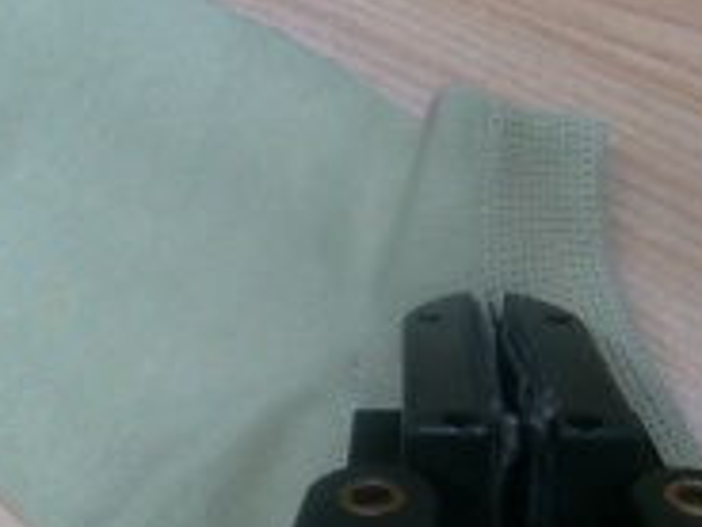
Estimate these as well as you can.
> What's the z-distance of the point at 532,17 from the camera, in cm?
13.8 centimeters
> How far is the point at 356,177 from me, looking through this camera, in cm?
12.7 centimeters
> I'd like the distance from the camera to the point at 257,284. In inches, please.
4.7 inches
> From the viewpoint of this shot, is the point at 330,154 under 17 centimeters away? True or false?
true
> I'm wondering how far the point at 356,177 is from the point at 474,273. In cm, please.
3.4 centimeters
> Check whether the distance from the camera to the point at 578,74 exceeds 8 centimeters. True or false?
true
